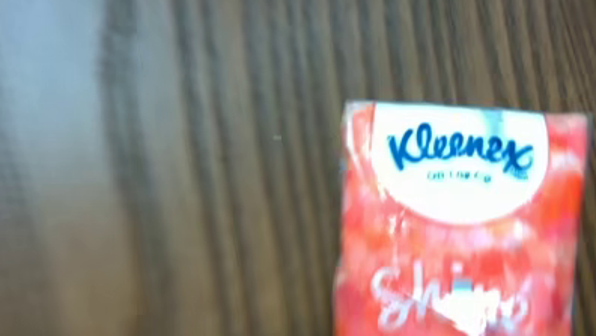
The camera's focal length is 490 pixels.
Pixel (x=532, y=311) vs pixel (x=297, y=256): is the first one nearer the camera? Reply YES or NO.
YES.
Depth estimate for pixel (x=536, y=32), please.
Roughly 13.1 cm.
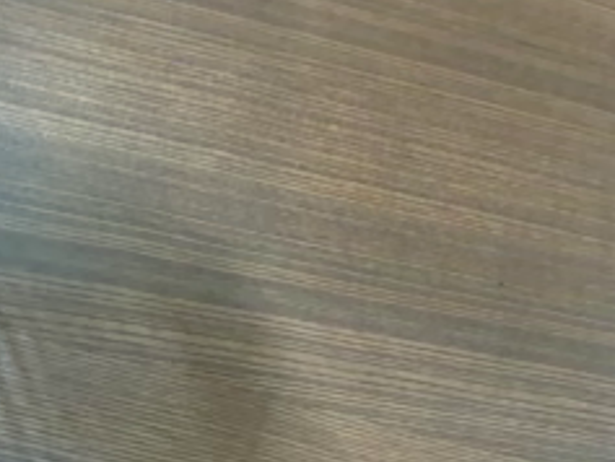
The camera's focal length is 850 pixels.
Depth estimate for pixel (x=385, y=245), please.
Roughly 37.5 cm.
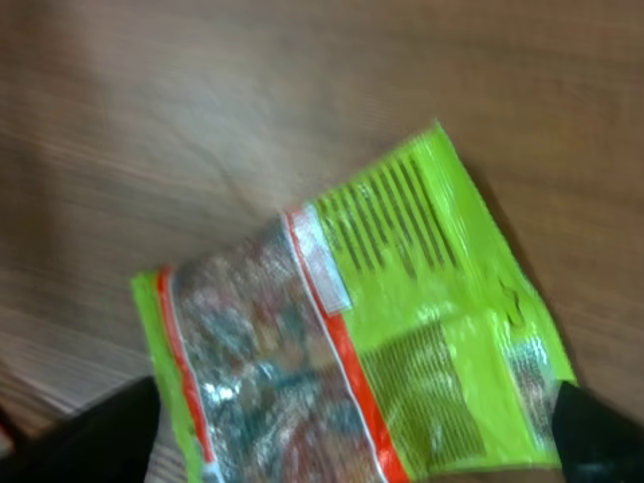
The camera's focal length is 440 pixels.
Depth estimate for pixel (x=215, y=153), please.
Roughly 23.3 cm.
